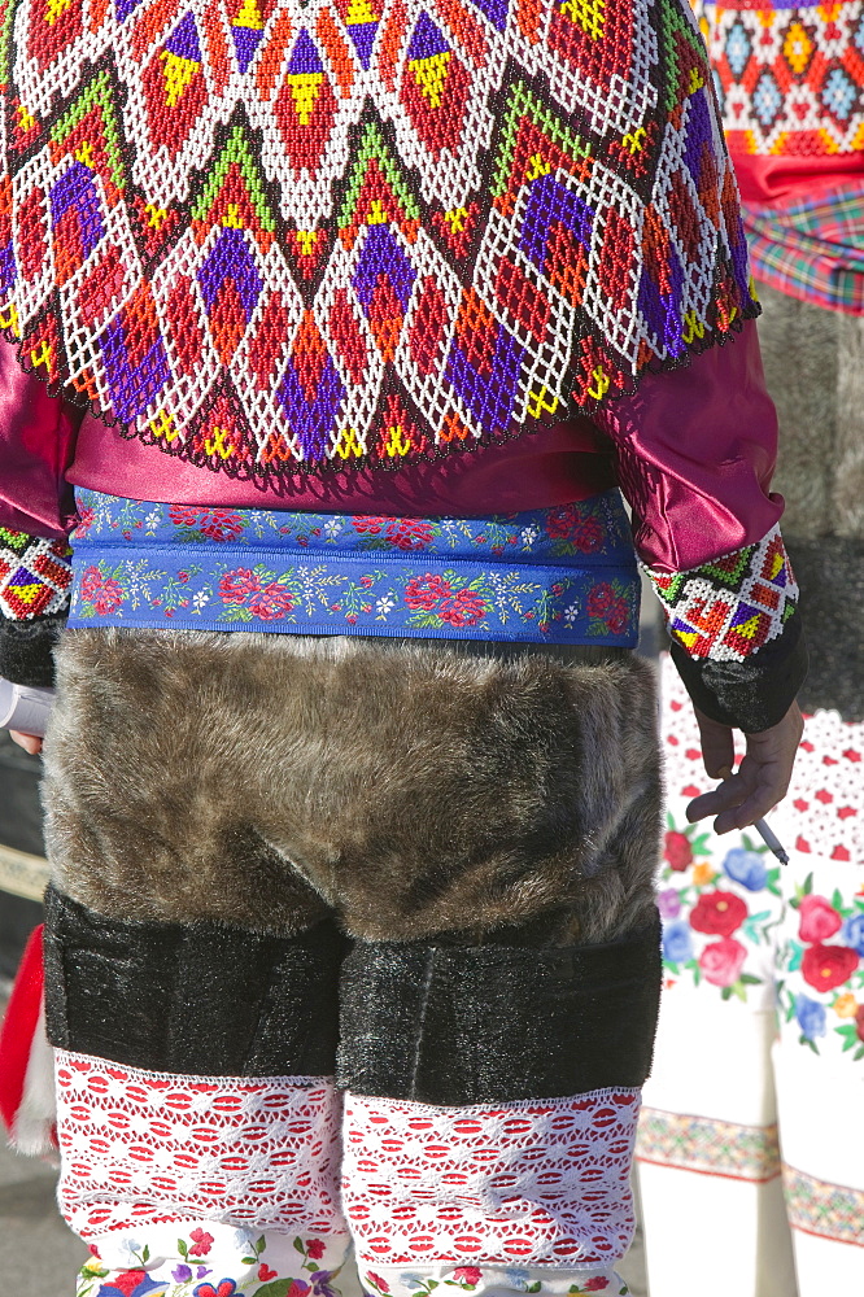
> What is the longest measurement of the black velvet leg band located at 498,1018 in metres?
0.20 m
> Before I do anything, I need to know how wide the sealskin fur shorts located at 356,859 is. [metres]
0.38 m
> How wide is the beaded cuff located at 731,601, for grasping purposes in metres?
0.09 m
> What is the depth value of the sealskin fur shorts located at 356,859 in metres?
1.43 m
